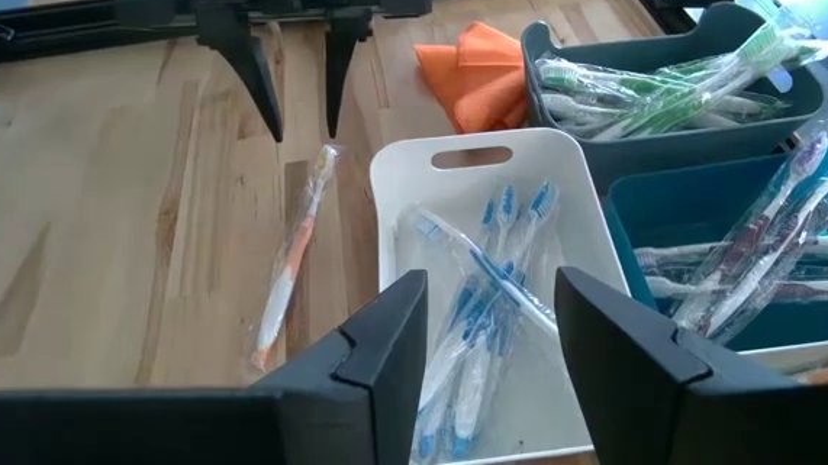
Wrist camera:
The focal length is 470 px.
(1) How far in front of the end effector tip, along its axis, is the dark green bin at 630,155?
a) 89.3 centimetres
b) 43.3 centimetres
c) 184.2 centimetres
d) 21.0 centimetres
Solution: d
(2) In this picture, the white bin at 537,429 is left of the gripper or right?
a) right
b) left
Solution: a
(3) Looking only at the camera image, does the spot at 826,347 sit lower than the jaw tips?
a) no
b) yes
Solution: b
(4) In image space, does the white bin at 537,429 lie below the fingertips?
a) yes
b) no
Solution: a
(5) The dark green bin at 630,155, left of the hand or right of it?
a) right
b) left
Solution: a
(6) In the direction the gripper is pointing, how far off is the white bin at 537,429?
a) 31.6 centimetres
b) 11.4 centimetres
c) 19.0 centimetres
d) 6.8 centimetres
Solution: b
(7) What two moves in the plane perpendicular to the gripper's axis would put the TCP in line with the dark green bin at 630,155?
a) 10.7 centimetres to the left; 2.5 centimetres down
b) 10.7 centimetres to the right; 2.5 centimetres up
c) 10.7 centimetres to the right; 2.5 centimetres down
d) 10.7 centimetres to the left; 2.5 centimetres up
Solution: c
